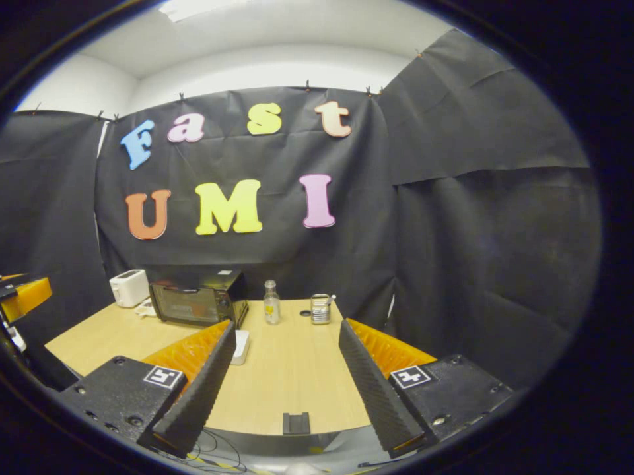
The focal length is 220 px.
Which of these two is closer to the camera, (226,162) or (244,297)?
(244,297)

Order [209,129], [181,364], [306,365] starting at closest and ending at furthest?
1. [181,364]
2. [306,365]
3. [209,129]

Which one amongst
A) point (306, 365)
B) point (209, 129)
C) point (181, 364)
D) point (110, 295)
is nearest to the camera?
point (181, 364)

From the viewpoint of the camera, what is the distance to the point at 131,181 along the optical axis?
794mm

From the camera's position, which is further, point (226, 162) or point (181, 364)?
point (226, 162)

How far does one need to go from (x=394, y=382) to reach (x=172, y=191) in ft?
3.960

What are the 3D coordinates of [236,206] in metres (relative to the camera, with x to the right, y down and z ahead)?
(-0.403, -0.183, 0.996)

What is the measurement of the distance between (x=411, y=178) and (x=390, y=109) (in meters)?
0.485

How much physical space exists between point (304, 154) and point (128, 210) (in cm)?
105.3

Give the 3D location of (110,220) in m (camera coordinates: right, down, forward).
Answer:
(-1.125, -0.122, 0.740)

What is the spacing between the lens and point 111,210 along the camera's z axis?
0.736 metres

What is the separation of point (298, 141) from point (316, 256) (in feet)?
2.283

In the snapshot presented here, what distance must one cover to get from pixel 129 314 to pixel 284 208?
3.141 feet

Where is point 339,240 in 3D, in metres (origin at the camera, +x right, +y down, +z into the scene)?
(0.115, 0.017, 1.055)

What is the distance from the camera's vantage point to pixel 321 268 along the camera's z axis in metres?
1.056

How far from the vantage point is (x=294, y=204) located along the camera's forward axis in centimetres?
101.9

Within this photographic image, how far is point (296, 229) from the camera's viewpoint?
1.026 meters

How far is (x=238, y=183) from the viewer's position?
39.17 inches

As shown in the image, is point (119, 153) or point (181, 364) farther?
point (119, 153)

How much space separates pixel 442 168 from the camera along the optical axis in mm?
689

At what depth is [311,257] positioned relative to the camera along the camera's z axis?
104.5 cm

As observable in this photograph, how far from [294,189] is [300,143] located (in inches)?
11.74

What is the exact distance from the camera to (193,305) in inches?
23.38
